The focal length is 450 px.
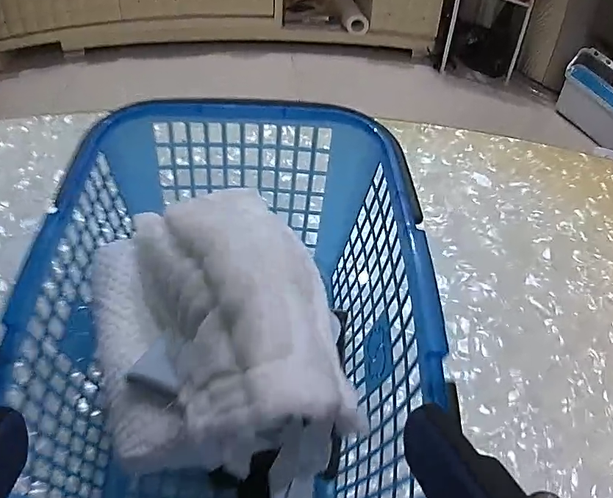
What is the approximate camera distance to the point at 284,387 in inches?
5.25

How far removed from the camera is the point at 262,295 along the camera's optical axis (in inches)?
6.15

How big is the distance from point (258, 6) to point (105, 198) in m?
1.450

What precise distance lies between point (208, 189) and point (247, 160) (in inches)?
1.41

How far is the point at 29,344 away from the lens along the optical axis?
0.159 metres

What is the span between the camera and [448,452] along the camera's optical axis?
8.9 centimetres

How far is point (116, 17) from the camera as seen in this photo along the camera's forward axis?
4.506 ft

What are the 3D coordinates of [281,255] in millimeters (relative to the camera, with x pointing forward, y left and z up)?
(186, 10, -3)

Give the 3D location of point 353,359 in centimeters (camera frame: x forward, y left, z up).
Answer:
(26.4, -2.9, -6.5)

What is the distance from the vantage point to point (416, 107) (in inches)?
55.00

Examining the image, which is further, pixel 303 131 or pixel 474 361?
pixel 474 361

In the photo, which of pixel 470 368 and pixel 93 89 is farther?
pixel 93 89

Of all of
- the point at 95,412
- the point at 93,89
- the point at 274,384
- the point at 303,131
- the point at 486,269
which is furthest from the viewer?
the point at 93,89

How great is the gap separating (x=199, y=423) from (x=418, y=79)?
1.602m

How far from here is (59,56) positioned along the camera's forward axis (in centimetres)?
146.9

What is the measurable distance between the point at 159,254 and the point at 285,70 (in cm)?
139.5

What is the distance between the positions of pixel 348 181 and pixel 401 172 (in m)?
0.056

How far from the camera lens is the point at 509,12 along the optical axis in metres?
1.551

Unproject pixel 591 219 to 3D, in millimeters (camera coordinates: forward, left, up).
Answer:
(453, -339, 39)

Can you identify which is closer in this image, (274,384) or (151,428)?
(274,384)

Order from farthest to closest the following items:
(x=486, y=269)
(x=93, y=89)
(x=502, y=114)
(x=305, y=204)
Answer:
(x=502, y=114), (x=93, y=89), (x=486, y=269), (x=305, y=204)

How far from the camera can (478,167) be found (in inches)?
18.81

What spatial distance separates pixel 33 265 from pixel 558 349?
0.384 m
